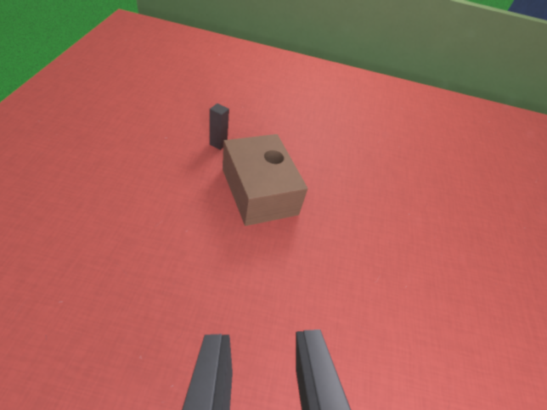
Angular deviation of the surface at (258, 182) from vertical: 90°
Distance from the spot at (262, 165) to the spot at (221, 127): 9.5 cm
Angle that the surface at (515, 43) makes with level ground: 90°
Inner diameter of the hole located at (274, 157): 2.6 cm
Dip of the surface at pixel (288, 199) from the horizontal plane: 90°
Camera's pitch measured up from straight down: 42°
